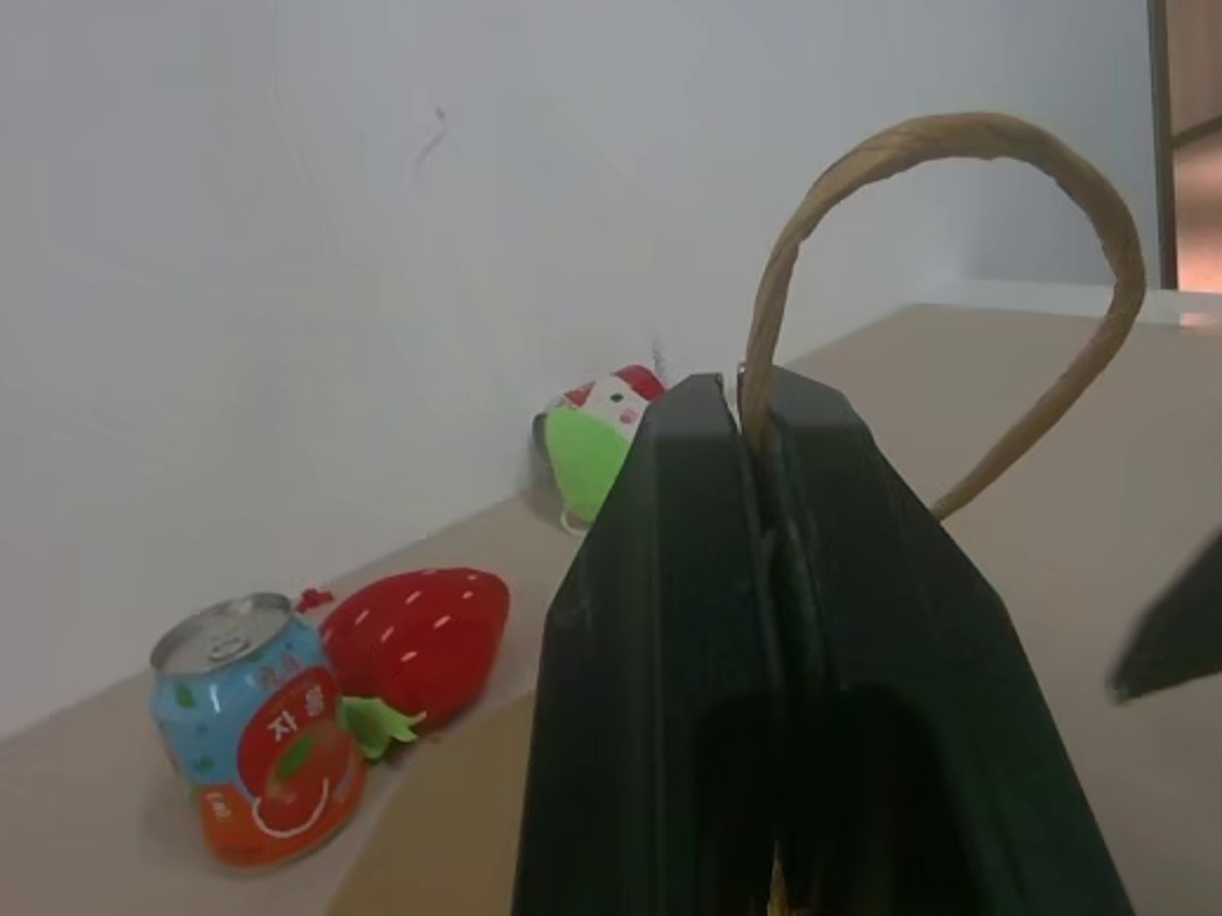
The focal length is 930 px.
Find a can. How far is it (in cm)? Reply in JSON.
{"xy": [257, 740], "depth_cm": 34.3}
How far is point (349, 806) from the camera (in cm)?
36.9
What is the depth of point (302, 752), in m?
0.353
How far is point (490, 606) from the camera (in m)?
0.441
